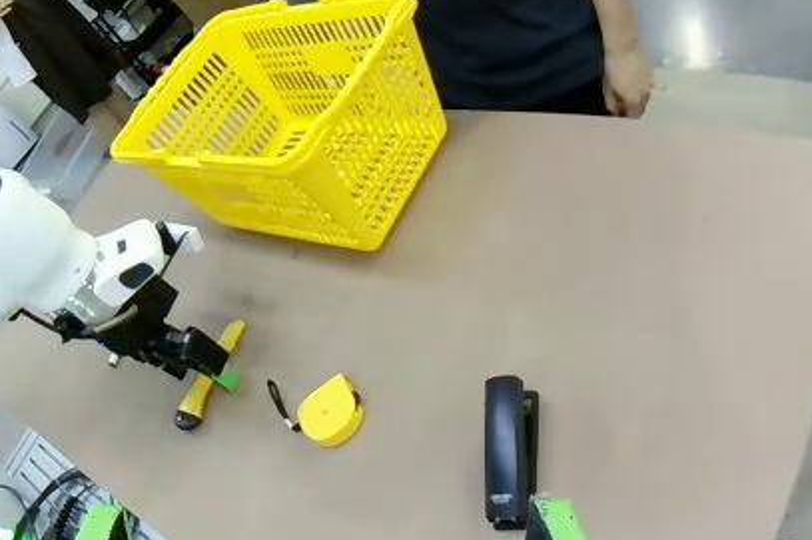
Prompt: From the camera's angle, does the small yellow tape measure @ (328, 409) head right if it's pushed at the yellow-and-black utility knife @ (204, 385)?
Response: No.

Prompt: From the camera's viewpoint, would 'go right of the black stapler @ (509, 447)' be a good hint for finding the small yellow tape measure @ (328, 409)?
Response: No.

Prompt: Suppose a laser rangefinder on the camera measures both. Which reflection returns sooner, the black stapler @ (509, 447) or the yellow-and-black utility knife @ (204, 385)?
Response: The black stapler.

Prompt: To tow the yellow-and-black utility knife @ (204, 385) toward the nearer side edge of the picture, do you pull it right?
Response: No.

